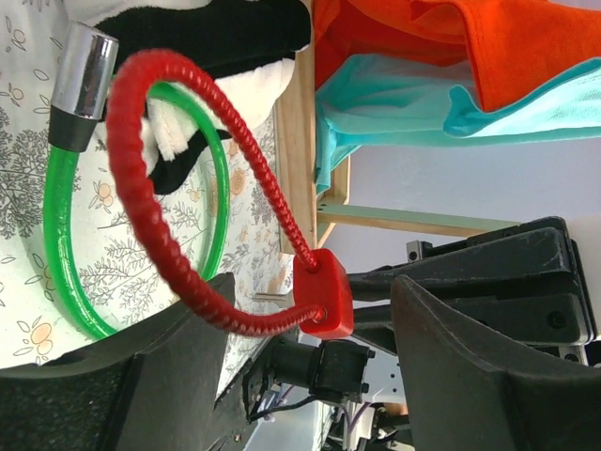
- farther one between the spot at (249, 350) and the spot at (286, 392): The spot at (286, 392).
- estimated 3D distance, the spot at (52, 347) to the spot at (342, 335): 189 mm.
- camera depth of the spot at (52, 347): 248 mm.
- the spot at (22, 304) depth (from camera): 227 mm.
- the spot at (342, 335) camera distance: 167 mm.
